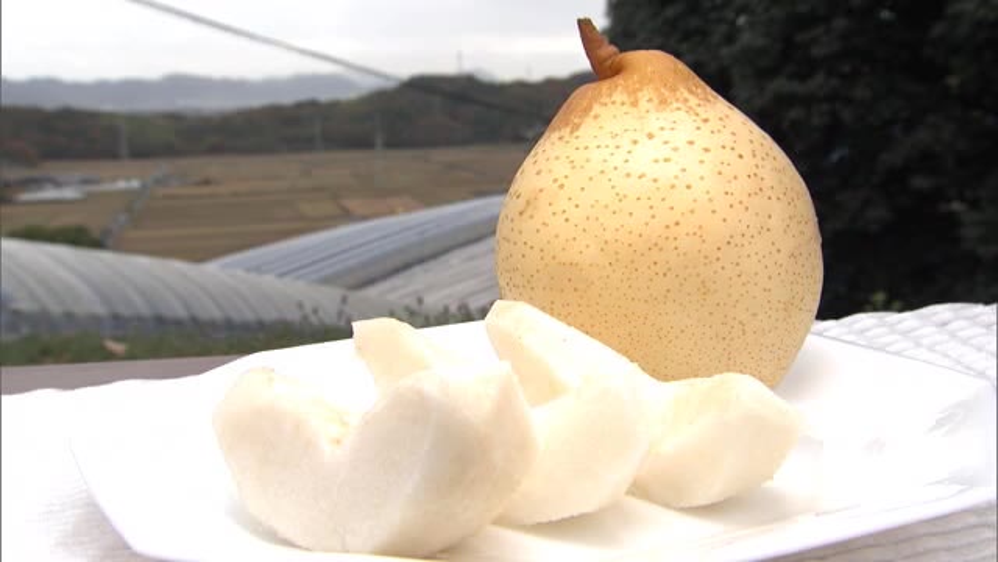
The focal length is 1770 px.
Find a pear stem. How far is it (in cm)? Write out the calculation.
Location: (598, 49)
Opposite edges: (580, 17), (612, 75)
Span in pixels = √((612 − 580)² + (75 − 17)²) = 66 px
Real span ≈ 1.9 cm
Distance from the camera = focal length × real span / span in pixels = 1770 × 1.9 / 66 = 51.0 cm
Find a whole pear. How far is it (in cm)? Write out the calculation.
Location: (665, 225)
Opposite edges: (559, 113), (792, 359)
Span in pixels = √((792 − 559)² + (359 − 113)²) = 339 px
Real span ≈ 9.5 cm
Distance from the camera = focal length × real span / span in pixels = 1770 × 9.5 / 339 = 49.6 cm
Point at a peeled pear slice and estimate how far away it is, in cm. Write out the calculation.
Location: (571, 414)
Opposite edges: (545, 313), (594, 509)
Span in pixels = √((594 − 545)² + (509 − 313)²) = 202 px
Real span ≈ 4.5 cm
Distance from the camera = focal length × real span / span in pixels = 1770 × 4.5 / 202 = 39.4 cm
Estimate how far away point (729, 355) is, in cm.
49.8
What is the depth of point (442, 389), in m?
0.365
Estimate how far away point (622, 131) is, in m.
0.497
